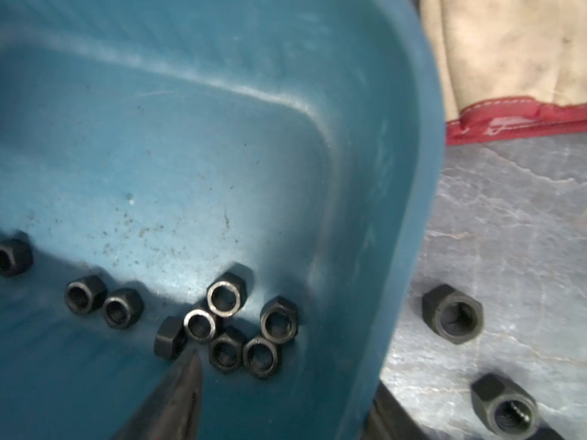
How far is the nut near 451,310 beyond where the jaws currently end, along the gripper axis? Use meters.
around 0.027 meters

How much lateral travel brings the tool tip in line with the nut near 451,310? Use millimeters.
right by 86 millimeters

